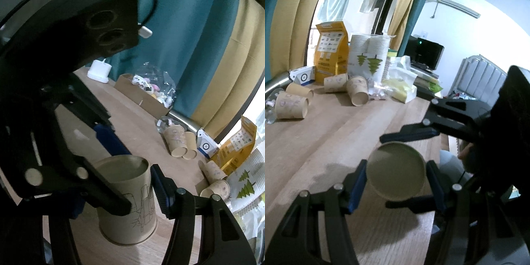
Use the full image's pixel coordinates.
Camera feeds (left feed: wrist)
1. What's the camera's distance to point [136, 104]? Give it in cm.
The range from the camera to point [136, 104] is 50.9 cm.
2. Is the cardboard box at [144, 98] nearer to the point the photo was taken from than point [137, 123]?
no
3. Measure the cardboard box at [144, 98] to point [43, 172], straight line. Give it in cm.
The distance of the cardboard box at [144, 98] from point [43, 172] is about 48.8 cm.
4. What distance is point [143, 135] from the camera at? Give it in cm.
The distance from the camera to point [143, 135] is 36.7 cm.
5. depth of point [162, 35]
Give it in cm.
From where the picture was taken, point [162, 35] is about 42.5 cm away.
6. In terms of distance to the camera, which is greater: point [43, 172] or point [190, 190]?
Comparing point [190, 190] and point [43, 172], the more distant object is point [190, 190].
